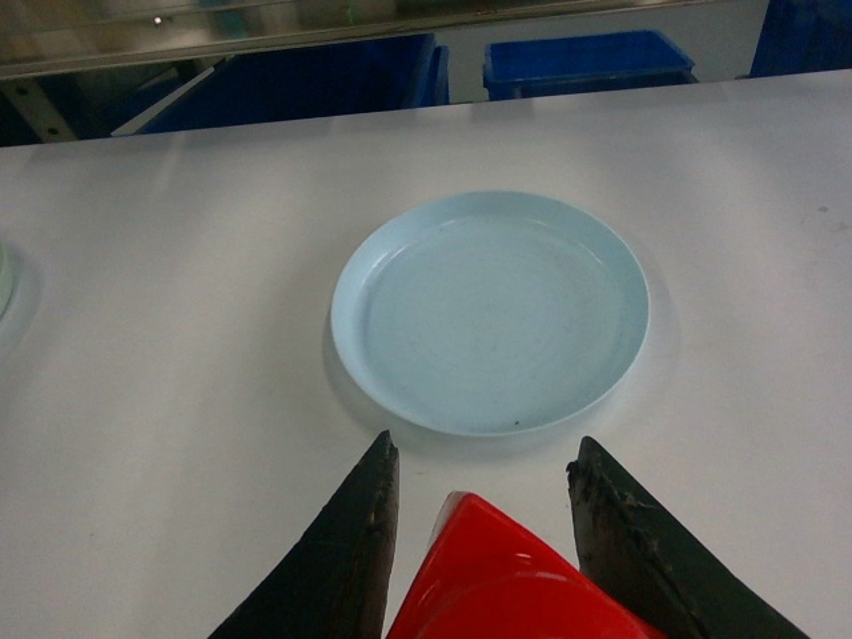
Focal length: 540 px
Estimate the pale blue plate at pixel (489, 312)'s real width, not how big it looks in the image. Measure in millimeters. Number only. 185
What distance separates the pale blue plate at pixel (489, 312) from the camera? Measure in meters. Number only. 0.332
